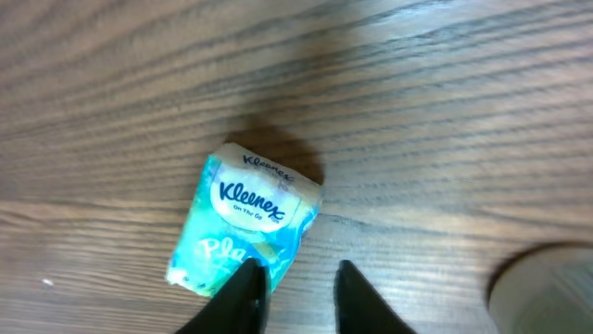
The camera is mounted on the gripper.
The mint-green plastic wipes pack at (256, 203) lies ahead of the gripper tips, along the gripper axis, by 0.027 m.
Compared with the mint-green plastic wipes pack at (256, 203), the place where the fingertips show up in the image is lower.
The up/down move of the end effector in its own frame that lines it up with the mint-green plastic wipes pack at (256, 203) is 0.009 m up.
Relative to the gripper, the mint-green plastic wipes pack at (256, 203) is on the left.
